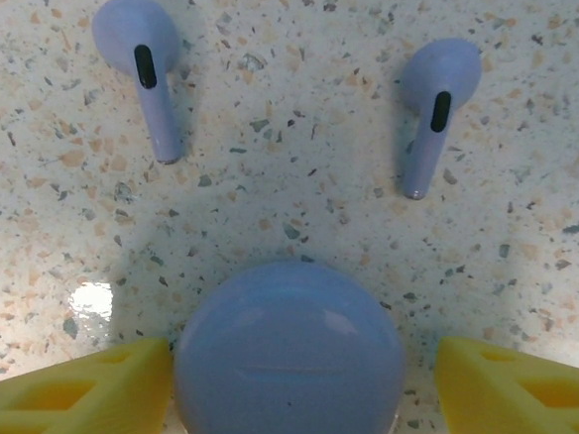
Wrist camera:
Prompt: How far into the scene is point column 58, row 406, counting from the camera?
Response: 7.5 centimeters, roughly.

Prompt: What distance separates the lilac case at column 288, row 343 from the camera?
Response: It's about 7.7 centimeters away.

Prompt: I want to know how far point column 523, row 30 is from the camera.
Response: Looks like 8.4 centimeters.

Prompt: Taking depth into account, what's the distance between the lilac case at column 288, row 343 and point column 414, row 336?
Response: Somewhere around 3.6 centimeters.

